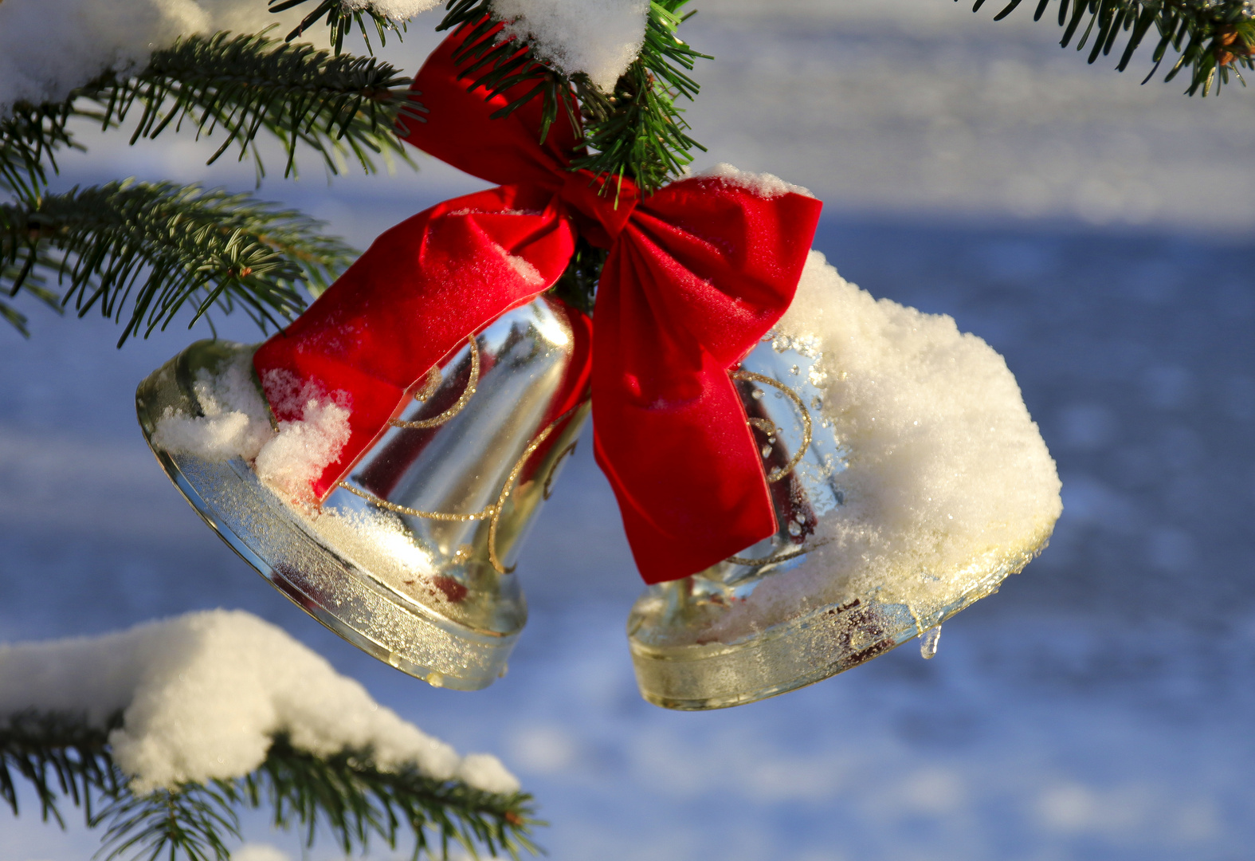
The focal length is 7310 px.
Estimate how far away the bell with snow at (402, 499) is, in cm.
124.6
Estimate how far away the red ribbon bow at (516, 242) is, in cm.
124.1
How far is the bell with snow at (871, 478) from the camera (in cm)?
124.9
